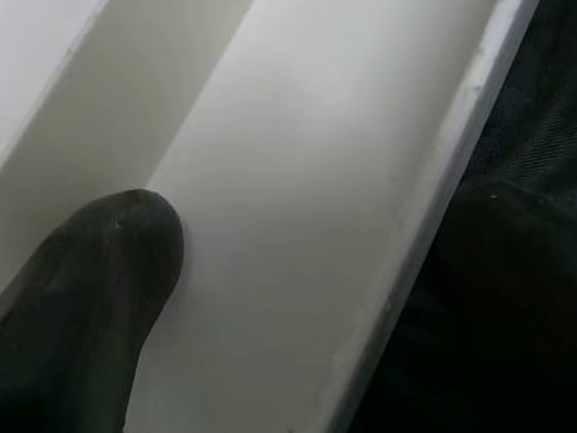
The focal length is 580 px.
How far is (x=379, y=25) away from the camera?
0.398 feet

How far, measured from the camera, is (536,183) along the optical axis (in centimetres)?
11.0

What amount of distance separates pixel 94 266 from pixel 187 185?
0.048 meters

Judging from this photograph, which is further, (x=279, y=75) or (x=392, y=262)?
(x=279, y=75)

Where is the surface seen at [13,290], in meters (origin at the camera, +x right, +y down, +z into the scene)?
(-0.032, 0.009, 0.066)

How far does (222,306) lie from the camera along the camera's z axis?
107mm

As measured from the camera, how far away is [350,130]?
0.371 feet

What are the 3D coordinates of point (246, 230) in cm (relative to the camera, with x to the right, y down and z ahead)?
(-0.8, 0.3, 11.1)

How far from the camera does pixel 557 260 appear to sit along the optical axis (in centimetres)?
7.2

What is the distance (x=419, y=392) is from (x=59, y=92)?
7.3 centimetres

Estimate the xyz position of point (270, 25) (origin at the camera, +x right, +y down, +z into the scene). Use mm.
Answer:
(-4, -42, 126)

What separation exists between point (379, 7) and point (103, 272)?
0.085 metres

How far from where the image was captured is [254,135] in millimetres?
117

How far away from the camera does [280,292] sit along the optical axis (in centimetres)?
10.5

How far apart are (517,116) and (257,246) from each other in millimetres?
58

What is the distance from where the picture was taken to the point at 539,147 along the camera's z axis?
0.367 ft

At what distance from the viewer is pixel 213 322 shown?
106mm

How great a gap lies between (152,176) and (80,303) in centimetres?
5.6

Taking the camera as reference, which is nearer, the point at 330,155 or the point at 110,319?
the point at 110,319

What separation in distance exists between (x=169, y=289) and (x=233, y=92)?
0.144ft

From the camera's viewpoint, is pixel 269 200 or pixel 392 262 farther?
pixel 269 200
